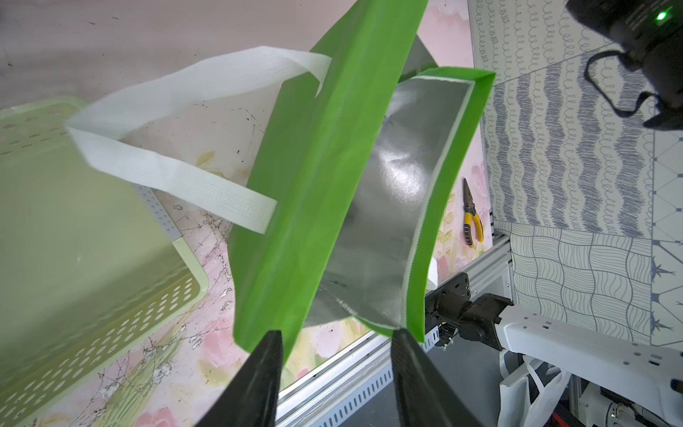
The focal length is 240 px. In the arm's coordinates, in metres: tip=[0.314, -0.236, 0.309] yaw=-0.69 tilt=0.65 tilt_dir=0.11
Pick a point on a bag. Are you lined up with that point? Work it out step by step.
Bag: pixel (326, 129)
Where the gripper would land if lowered vertically: (309, 312)
Offset right in the picture ≈ 0.011 m
Offset up in the picture ≈ 0.089 m
Picture right, in the arm's axes = (cos(yaw), sin(yaw)) = (cos(-0.69), sin(-0.69)) = (0.771, -0.637)
Picture up, in the arm's axes = (-sin(yaw), cos(yaw)) = (0.637, 0.771)
Move = offset right · picture right + offset up · picture up = 0.011 · (0.771, -0.637) + 0.089 · (0.637, 0.771) = (0.065, 0.062) m
Target = tip + move = (0.314, -0.236) + (0.065, 0.062) = (0.379, -0.174) m
Length of the move = √(0.065² + 0.062²) = 0.090 m
Lined up (within 0.02 m)? 0.090 ≥ 0.02, so no
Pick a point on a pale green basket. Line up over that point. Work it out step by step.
Pale green basket: pixel (103, 273)
Where the gripper would land if lowered vertically: (309, 312)
Offset right in the picture ≈ -0.158 m
Offset up in the picture ≈ -0.024 m (measured in the arm's xy plane; from this camera angle, the point appears above the landing spot)
Picture right, in the arm's axes = (cos(yaw), sin(yaw)) = (cos(-0.69), sin(-0.69)) = (0.771, -0.637)
Picture up, in the arm's axes = (-sin(yaw), cos(yaw)) = (0.637, 0.771)
Move = offset right · picture right + offset up · picture up = -0.158 · (0.771, -0.637) + (-0.024) · (0.637, 0.771) = (-0.137, 0.082) m
Target = tip + move = (0.314, -0.236) + (-0.137, 0.082) = (0.177, -0.154) m
Length of the move = √((-0.137)² + 0.082²) = 0.160 m
Lined up before moving (within 0.02 m)? 0.160 ≥ 0.02, so no
